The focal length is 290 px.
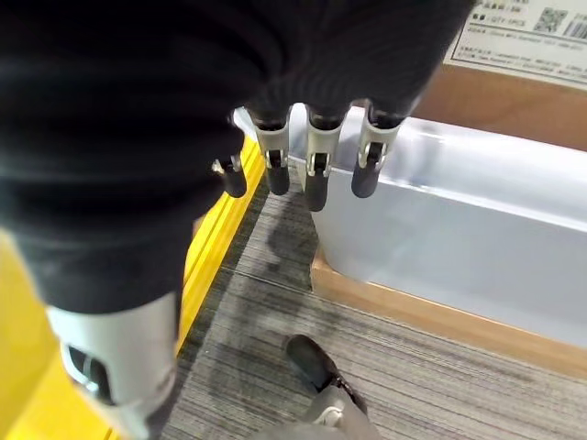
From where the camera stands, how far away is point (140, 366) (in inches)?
2.73

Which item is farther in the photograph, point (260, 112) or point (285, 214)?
point (285, 214)

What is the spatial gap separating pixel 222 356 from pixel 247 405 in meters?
0.10

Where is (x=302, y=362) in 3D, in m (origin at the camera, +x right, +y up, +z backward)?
(0.043, -0.241, -0.548)

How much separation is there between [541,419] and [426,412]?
19.7cm

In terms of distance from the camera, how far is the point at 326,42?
0.07m

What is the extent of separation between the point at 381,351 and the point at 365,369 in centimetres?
4.6

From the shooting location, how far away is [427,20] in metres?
0.06

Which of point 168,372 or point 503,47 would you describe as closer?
point 168,372

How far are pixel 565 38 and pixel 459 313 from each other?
380 mm

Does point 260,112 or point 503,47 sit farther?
point 503,47

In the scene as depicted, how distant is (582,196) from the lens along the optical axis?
0.16m

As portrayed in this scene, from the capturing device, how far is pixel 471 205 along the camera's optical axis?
0.20 meters

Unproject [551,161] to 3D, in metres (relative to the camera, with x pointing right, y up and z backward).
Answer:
(0.151, 0.041, -0.159)

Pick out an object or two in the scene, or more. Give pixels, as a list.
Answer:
- translucent plastic box (468, 229)

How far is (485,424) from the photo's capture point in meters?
0.49

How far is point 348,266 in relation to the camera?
404 mm

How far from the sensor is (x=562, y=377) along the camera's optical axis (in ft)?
1.69
